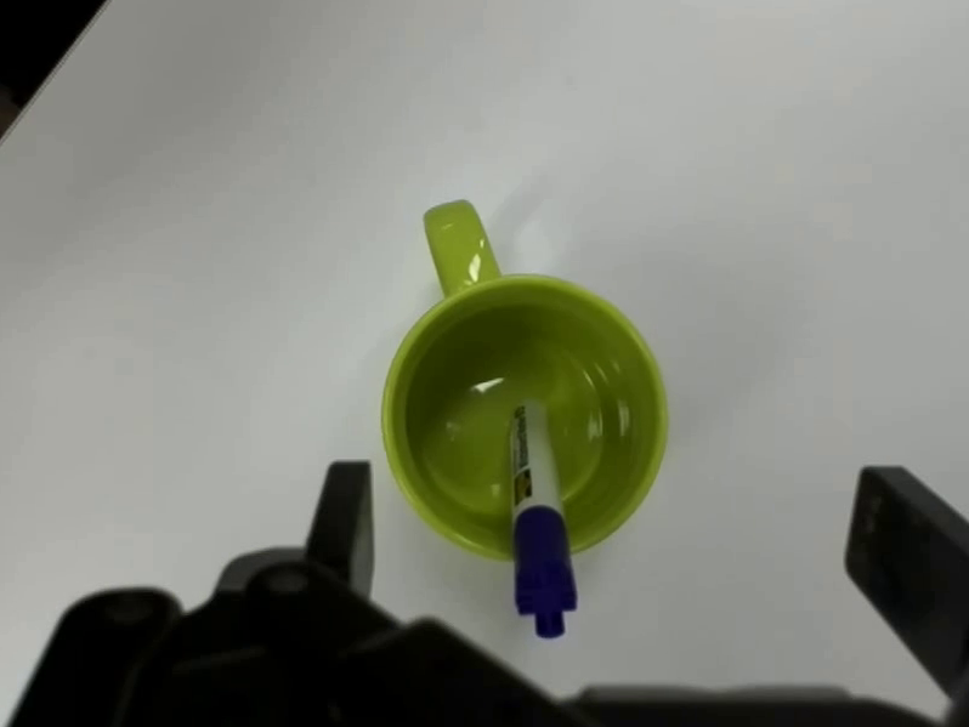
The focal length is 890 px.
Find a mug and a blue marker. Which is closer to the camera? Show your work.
Mug: pixel (522, 340), depth: about 33.7 cm
Blue marker: pixel (544, 567), depth: about 23.1 cm
Depths: 23.1 < 33.7
Answer: blue marker
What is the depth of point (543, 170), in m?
0.368
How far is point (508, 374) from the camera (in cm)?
35.4
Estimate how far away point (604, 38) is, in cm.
37.1
